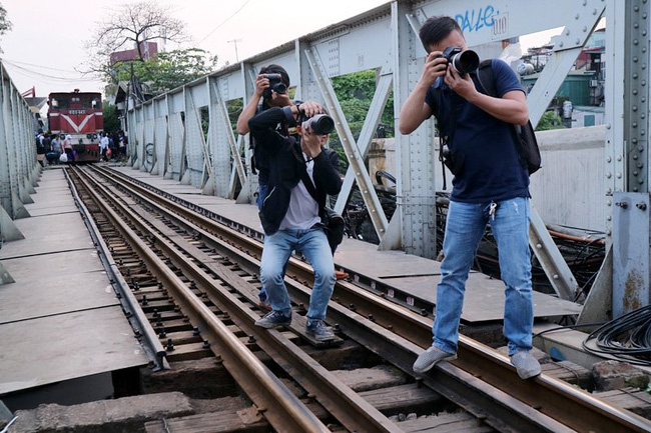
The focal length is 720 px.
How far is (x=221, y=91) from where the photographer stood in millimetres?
17516

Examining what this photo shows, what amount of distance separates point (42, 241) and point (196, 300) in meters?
5.88

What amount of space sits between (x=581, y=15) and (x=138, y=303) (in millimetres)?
4595

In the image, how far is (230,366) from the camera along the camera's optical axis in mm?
4891

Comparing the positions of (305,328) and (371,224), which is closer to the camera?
(305,328)

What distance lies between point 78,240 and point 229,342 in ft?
23.3

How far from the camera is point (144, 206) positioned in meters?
17.0

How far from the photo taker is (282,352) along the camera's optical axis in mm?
5039

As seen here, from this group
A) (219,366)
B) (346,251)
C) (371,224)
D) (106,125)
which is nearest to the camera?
(219,366)

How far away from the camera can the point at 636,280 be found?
206 inches

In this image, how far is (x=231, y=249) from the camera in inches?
376

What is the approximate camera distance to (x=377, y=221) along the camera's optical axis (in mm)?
9523

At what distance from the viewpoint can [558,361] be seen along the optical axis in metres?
4.74

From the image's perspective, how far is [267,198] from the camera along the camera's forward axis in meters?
4.91

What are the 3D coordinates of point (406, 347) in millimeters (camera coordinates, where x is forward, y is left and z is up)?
(4789, -534, -869)

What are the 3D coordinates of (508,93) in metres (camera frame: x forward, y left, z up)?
(3.80, -0.96, 0.65)

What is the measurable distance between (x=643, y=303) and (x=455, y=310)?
5.96ft

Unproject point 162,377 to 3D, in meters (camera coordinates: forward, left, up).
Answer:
(4.70, 1.06, -1.05)

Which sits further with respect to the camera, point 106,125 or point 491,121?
point 106,125

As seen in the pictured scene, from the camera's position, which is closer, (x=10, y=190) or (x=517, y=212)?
(x=517, y=212)

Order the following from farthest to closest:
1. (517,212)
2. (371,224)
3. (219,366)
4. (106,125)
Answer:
(106,125) > (371,224) > (219,366) > (517,212)

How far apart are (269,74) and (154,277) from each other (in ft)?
13.6

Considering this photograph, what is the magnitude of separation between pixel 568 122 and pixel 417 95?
17.0 m
